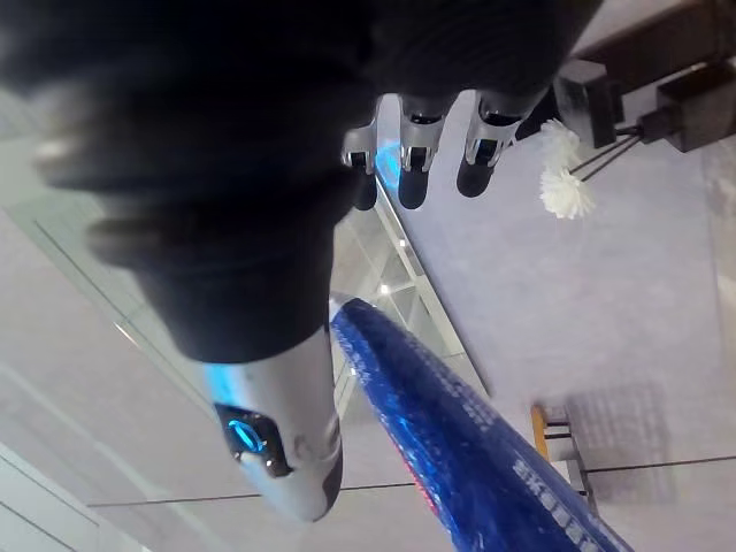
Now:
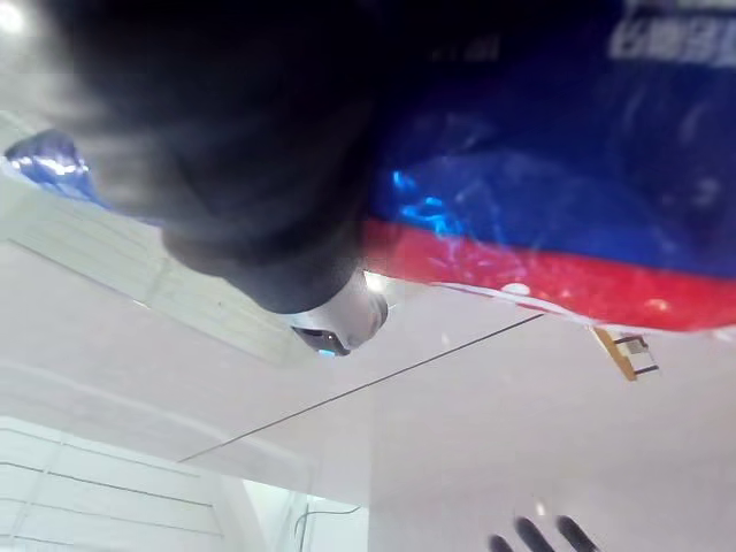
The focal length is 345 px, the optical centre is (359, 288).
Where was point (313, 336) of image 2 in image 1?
on the gripper
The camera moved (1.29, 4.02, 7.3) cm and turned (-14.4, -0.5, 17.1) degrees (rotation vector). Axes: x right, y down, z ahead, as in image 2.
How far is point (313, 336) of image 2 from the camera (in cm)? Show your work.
Match in image 1: it moves with the camera, so can't triangulate
Depth by eye ≈ 12.0 cm
